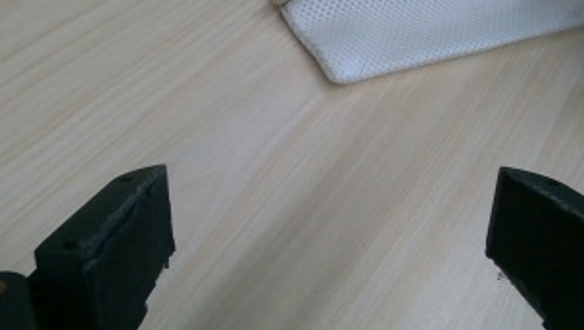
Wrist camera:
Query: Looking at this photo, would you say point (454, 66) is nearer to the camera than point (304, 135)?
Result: No
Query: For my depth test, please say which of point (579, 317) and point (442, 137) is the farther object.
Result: Point (442, 137)
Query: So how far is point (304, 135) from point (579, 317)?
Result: 0.166 meters
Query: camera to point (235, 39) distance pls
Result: 0.249 meters
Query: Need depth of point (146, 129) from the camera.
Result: 0.217 meters
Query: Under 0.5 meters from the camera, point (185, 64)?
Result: Yes
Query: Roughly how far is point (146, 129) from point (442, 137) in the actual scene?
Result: 0.163 meters
